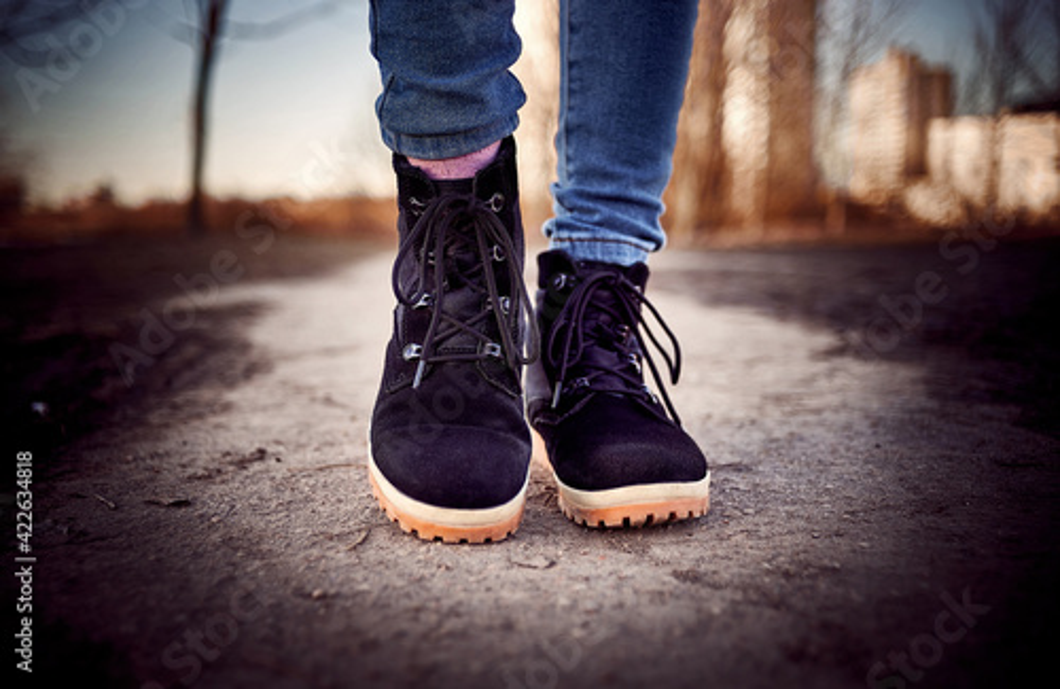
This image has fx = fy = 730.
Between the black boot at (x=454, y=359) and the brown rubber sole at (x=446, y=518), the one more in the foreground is the brown rubber sole.
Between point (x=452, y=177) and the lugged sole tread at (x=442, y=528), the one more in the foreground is the lugged sole tread at (x=442, y=528).
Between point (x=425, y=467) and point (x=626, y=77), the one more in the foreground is point (x=425, y=467).
